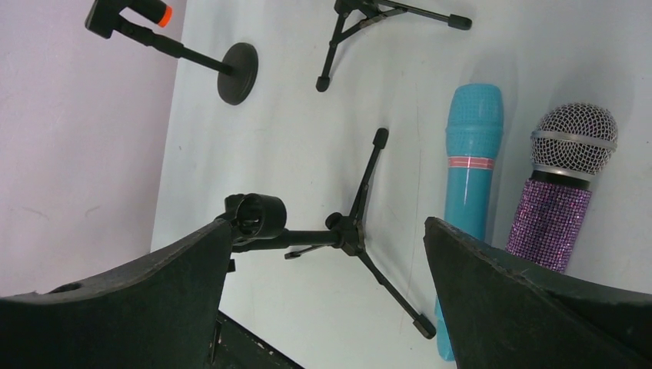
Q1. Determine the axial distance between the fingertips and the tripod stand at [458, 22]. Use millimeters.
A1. 238 millimeters.

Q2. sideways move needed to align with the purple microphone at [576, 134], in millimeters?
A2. Right 163 millimeters.

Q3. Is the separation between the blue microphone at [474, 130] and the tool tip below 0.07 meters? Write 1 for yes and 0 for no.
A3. 0

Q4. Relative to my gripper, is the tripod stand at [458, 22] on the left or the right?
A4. Right.

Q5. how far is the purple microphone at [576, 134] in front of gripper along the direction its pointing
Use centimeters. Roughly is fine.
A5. 8 centimeters.

